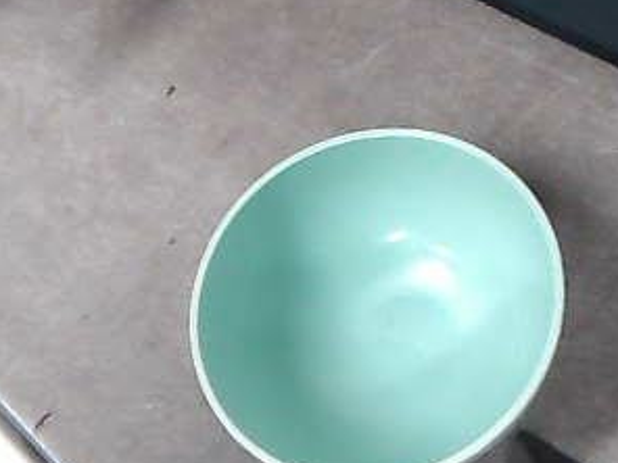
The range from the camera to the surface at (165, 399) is 37 cm.
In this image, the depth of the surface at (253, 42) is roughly 43 cm.
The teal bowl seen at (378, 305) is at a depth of 35 cm.
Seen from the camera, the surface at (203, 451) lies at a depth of 36 cm.
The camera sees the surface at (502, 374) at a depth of 31 cm.
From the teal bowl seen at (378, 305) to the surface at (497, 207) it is 6 cm.
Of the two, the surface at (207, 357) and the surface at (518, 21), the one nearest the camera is the surface at (207, 357).
